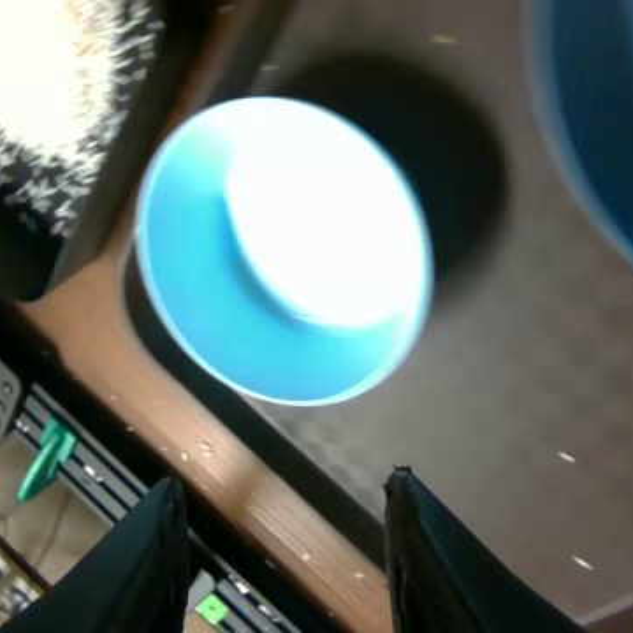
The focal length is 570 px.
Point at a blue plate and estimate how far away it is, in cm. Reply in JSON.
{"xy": [298, 361], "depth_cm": 25.5}
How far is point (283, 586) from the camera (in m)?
0.349
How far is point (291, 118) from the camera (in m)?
0.213
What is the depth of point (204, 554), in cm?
35.2
